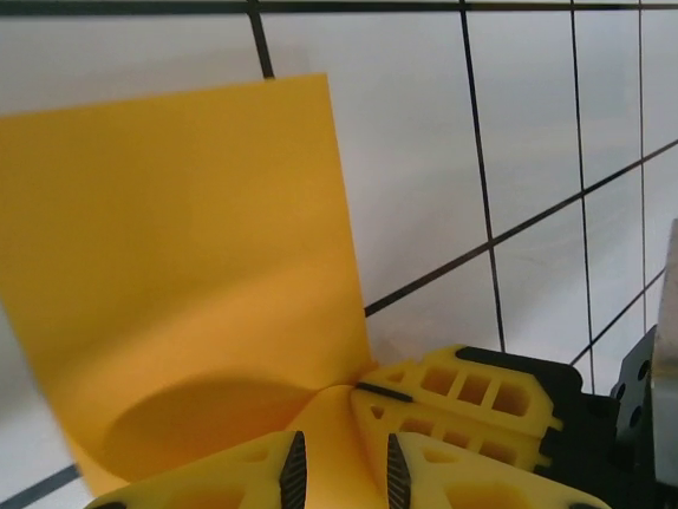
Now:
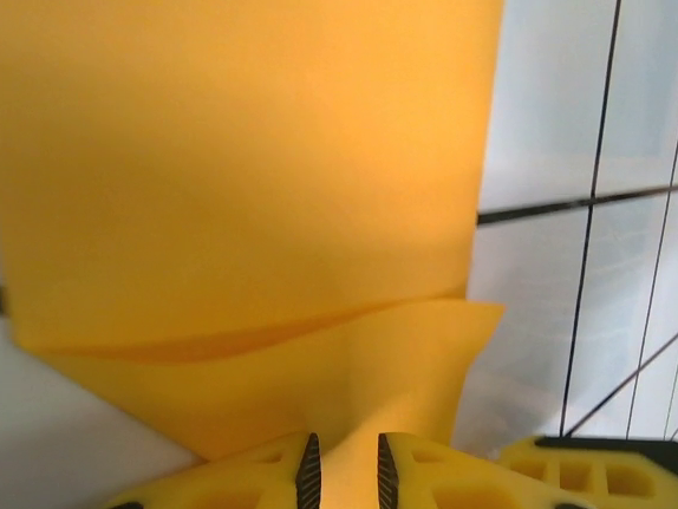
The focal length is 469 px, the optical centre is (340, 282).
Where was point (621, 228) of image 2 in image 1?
[532, 248]
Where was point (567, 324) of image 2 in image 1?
[492, 339]
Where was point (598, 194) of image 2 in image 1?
[496, 236]
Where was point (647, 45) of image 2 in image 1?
[516, 107]
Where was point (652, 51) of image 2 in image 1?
[524, 107]
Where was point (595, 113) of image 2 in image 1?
[475, 182]
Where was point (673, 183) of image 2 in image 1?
[585, 188]
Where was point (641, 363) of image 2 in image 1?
[593, 337]
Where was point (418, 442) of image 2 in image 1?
on the gripper
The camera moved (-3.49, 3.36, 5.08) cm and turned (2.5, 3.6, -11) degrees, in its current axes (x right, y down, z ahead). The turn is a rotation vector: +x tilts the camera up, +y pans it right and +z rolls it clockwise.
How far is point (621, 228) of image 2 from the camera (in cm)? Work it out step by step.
In image 1: (532, 248)
Lens distortion: small
Without the rotation = (532, 248) rotated by (-2.5, -3.6, 11) degrees = (499, 303)
Disparity in x = 499 − 621 = -122 px
Pixels from centre = 499 − 340 = 159 px
Depth = (focal length × move right − pixels from centre × move ahead) / disparity = (469 × (-3.49) − 159 × 5.08) / (-122) = (-1636.81 − 807.72) / (-122) = -2444.53 / (-122) = 20.0 cm
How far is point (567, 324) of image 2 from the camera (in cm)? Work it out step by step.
In image 1: (492, 339)
Lens distortion: small
Without the rotation = (492, 339) rotated by (-2.5, -3.6, 11) degrees = (446, 384)
Disparity in x = 446 − 567 = -121 px
Pixels from centre = 446 − 340 = 106 px
Depth = (focal length × move right − pixels from centre × move ahead) / disparity = (469 × (-3.49) − 106 × 5.08) / (-121) = (-1636.81 − 538.48) / (-121) = -2175.29 / (-121) = 18.0 cm
